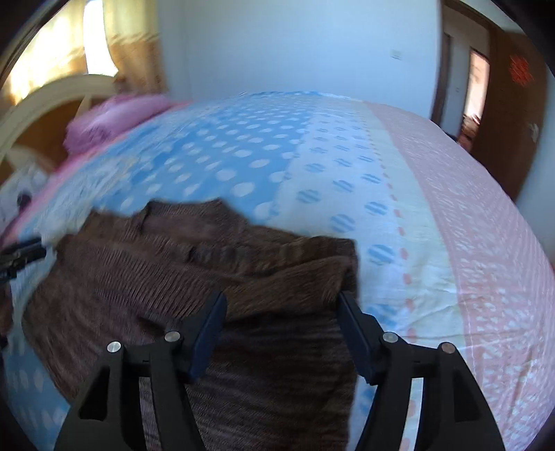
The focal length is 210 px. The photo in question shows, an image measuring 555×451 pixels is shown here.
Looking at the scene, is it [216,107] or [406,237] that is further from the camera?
[216,107]

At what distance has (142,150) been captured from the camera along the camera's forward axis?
455 millimetres

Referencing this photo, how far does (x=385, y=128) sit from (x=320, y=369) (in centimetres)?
63.1

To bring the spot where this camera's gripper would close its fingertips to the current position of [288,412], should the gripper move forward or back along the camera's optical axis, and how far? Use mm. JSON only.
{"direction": "back", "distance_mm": 26}

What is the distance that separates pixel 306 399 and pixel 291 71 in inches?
84.21

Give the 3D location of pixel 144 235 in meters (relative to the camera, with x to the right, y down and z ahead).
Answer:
(-0.165, -0.005, 0.222)

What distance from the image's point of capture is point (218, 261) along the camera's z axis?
0.613 feet

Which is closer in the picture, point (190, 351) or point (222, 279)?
point (190, 351)

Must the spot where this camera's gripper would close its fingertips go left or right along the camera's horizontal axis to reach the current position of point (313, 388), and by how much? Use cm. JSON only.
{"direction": "right", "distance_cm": 2.1}

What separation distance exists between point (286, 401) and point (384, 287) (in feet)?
0.417

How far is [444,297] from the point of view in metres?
0.157

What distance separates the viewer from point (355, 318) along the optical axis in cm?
8.7

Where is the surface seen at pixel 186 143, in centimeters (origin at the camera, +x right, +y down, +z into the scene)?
(-22.6, -23.3, 44.5)

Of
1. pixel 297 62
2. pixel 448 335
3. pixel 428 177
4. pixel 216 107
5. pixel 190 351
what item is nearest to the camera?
pixel 190 351

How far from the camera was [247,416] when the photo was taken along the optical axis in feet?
0.330

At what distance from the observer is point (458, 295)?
0.156 metres

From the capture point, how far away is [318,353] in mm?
127

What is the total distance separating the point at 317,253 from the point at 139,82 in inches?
68.43

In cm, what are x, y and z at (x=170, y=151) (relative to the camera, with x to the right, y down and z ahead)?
(-25.7, -20.7, 42.3)

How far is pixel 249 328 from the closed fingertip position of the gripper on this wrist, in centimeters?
3.4

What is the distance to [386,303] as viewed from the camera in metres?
0.162

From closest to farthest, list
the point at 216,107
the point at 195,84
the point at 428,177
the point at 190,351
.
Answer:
the point at 190,351
the point at 428,177
the point at 216,107
the point at 195,84

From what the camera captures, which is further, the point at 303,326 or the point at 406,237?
the point at 406,237

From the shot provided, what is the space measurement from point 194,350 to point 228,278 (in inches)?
4.14

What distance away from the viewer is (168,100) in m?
0.994

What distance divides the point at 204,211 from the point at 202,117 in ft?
1.866

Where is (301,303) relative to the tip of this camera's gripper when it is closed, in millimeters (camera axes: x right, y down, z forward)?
(13, 5, 3)
